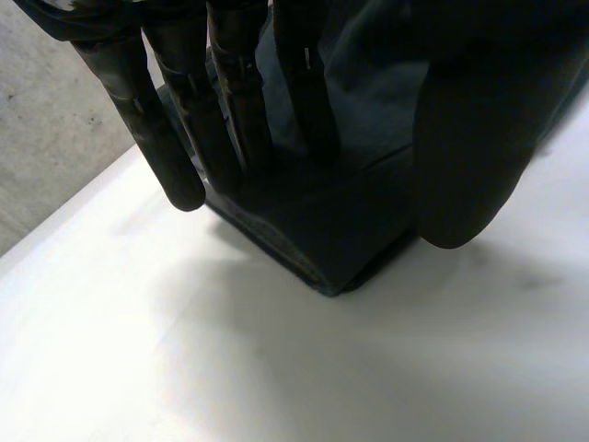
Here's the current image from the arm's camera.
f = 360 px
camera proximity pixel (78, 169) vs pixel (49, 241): Pixel (49, 241)
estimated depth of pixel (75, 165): 62.3 centimeters
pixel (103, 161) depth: 65.7 centimeters
